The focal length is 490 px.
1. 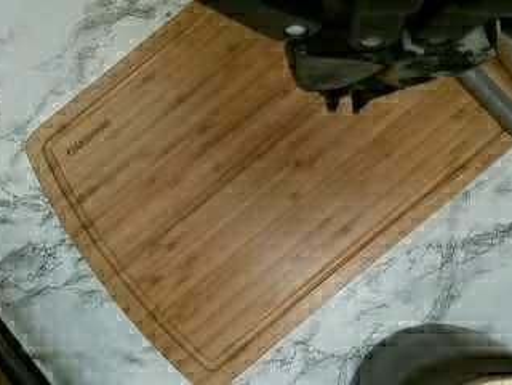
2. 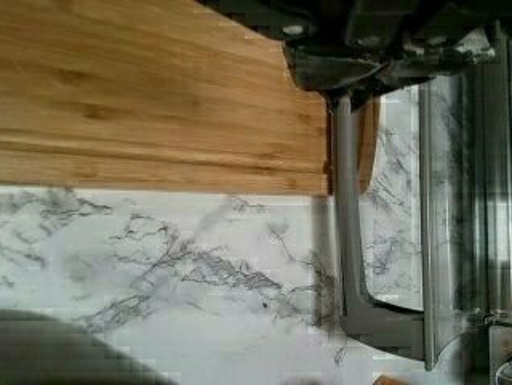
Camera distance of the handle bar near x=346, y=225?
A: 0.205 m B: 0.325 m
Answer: B
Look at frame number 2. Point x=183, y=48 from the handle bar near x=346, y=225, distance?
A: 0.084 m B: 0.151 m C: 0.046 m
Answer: B
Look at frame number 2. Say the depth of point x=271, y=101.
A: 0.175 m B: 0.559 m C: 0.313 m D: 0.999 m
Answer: C
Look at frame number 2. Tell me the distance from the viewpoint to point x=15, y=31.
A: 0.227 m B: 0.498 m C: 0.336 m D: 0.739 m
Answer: A
